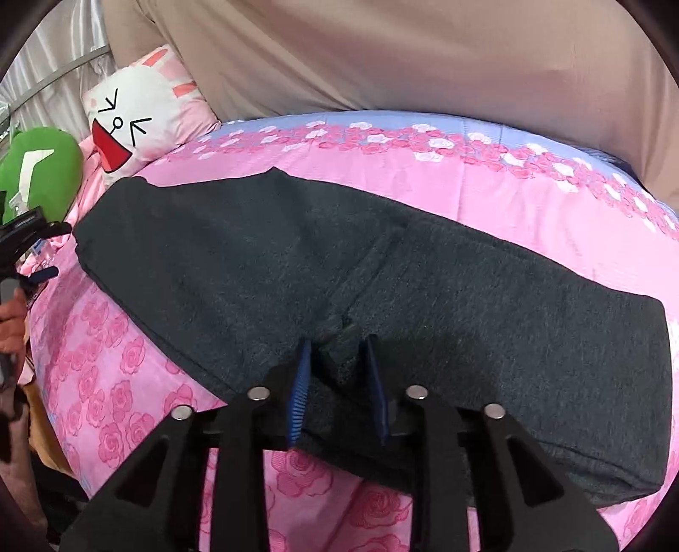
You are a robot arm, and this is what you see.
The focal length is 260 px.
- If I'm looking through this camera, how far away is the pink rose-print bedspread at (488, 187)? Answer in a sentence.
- The distance from the camera to the pink rose-print bedspread at (488, 187) is 215 mm.
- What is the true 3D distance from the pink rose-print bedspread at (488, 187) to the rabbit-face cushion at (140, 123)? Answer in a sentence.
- As the crow flies, the pink rose-print bedspread at (488, 187) to the rabbit-face cushion at (140, 123) is 744 mm.
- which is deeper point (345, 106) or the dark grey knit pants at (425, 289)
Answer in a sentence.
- Ranking point (345, 106) and the dark grey knit pants at (425, 289) by depth, the farther comes out as point (345, 106).
